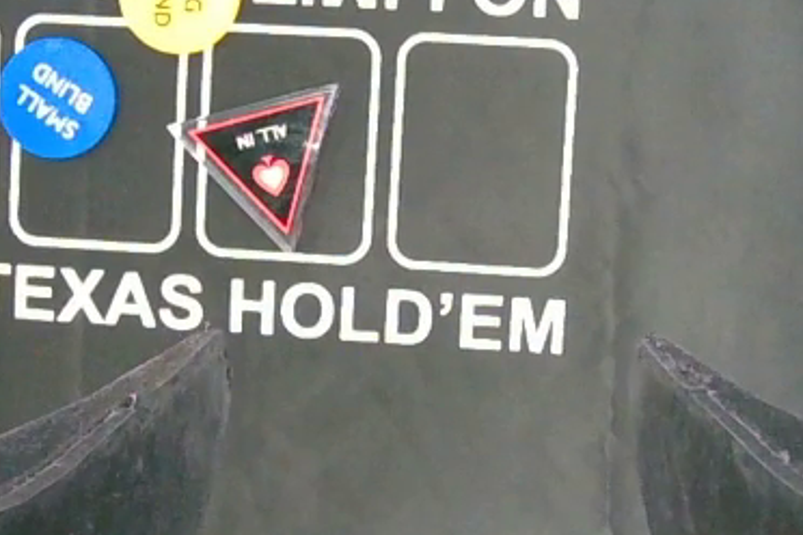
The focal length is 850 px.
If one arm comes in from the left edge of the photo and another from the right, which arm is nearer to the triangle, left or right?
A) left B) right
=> A)
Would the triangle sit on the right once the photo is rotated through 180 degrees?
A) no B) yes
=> B)
